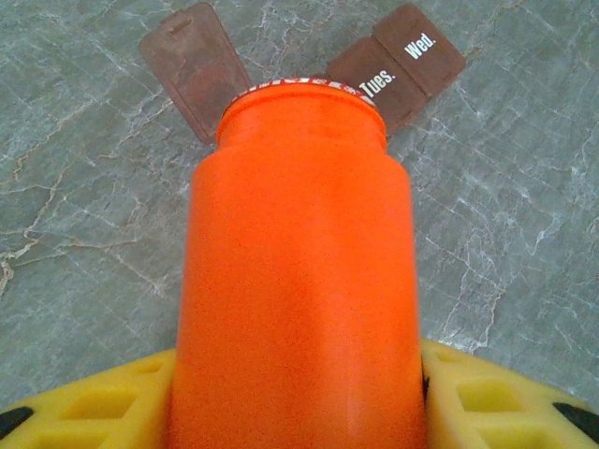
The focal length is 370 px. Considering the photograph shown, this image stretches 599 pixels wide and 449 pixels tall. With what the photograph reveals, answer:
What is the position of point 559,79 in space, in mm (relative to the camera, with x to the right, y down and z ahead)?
(145, -80, 199)

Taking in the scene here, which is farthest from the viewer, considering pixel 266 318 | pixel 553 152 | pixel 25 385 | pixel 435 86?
pixel 553 152

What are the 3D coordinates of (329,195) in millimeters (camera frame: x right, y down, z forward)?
(6, -5, 68)

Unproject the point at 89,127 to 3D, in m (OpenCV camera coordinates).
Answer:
(-0.082, -0.039, 0.145)

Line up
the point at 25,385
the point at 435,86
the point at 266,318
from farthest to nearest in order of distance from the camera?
1. the point at 435,86
2. the point at 25,385
3. the point at 266,318

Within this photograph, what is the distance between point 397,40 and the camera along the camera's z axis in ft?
0.507

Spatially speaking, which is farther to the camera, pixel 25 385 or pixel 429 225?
pixel 429 225

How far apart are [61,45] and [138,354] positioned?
0.128 m

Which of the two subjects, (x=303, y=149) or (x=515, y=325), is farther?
(x=515, y=325)

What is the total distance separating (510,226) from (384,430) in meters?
0.147

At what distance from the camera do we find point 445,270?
0.164 meters

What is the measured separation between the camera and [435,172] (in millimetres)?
172

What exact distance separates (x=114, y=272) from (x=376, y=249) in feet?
0.352

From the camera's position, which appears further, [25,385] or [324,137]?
[25,385]

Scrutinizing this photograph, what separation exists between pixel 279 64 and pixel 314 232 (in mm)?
126

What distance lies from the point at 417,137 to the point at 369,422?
0.470 feet

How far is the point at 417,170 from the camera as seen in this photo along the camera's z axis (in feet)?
0.560

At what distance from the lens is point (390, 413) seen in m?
0.063

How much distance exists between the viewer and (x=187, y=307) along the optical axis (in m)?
0.072

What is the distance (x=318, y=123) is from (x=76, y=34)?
136mm

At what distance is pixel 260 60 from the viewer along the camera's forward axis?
0.544 feet

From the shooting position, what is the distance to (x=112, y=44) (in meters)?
0.154

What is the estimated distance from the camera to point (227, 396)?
2.44 inches
